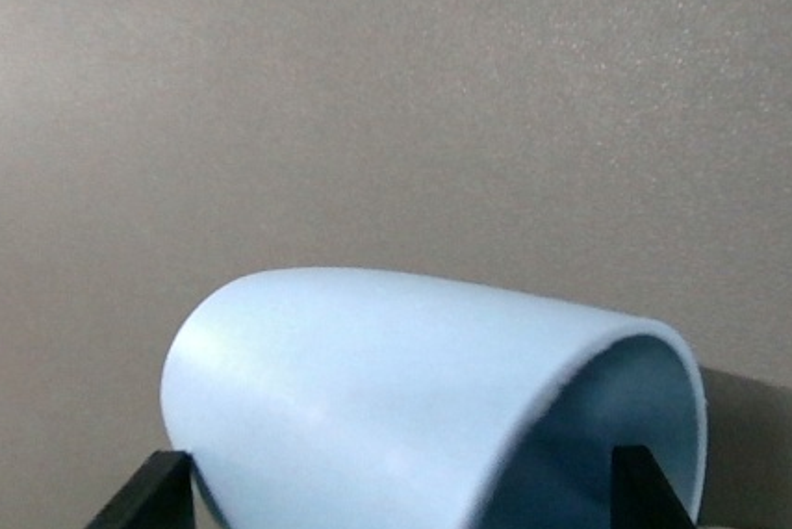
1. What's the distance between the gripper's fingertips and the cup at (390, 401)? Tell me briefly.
I estimate 6.2 centimeters.
